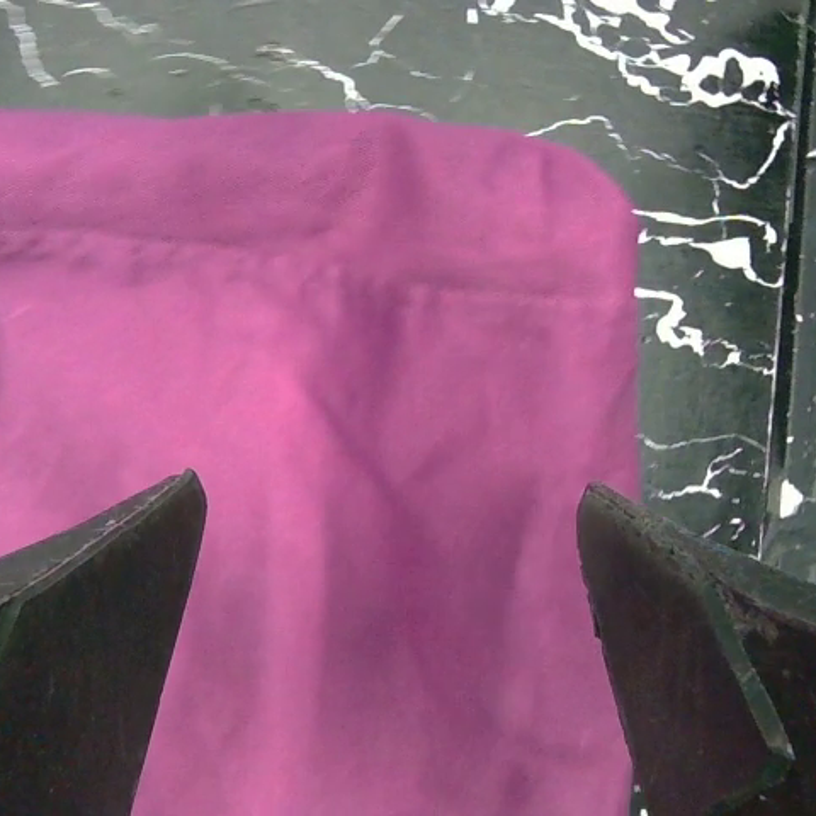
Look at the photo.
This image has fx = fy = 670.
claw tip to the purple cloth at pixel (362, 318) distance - 8 cm
